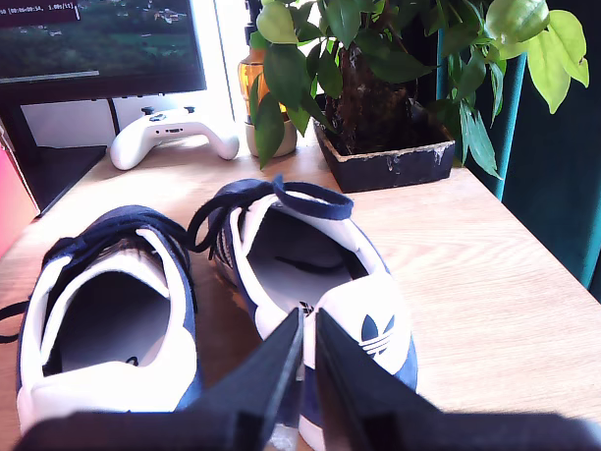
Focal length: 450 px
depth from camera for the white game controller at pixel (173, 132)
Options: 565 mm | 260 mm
565 mm

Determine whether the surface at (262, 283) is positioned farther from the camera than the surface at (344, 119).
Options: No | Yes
No

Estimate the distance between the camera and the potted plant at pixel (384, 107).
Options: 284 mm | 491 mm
491 mm

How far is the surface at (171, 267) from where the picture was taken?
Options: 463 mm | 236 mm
236 mm

